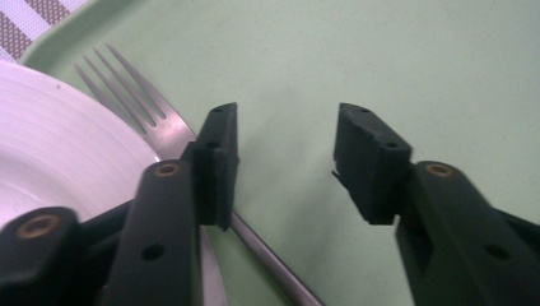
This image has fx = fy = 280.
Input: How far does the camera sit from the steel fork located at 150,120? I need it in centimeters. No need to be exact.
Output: 13 cm.
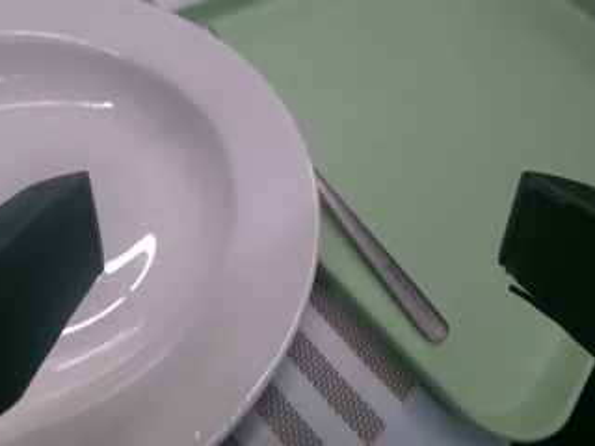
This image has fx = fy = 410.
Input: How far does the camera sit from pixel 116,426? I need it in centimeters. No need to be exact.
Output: 11 cm.
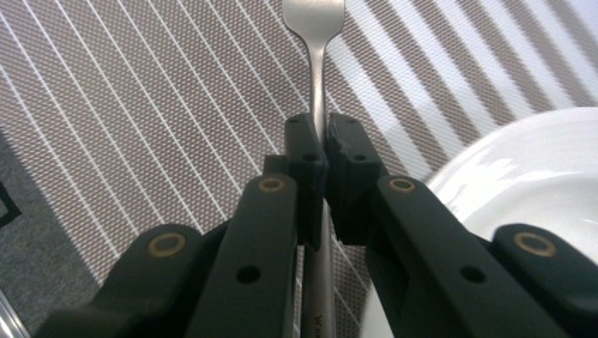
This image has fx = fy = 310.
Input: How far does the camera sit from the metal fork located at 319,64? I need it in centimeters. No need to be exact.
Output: 13 cm.
